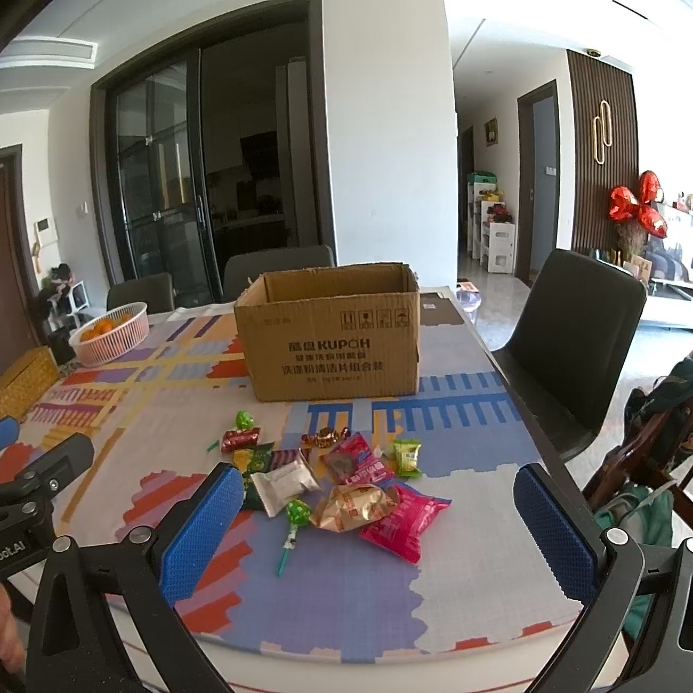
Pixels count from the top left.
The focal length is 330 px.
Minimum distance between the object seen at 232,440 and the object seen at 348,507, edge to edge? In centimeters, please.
13 centimetres
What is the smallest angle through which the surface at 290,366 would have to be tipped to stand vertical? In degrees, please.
4 degrees
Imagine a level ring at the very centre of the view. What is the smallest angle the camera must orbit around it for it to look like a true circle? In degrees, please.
63 degrees
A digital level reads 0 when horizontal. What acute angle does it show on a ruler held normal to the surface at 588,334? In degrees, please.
17 degrees
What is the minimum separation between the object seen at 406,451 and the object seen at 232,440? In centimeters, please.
16 centimetres
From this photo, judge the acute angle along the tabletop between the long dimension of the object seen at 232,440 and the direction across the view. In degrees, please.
11 degrees
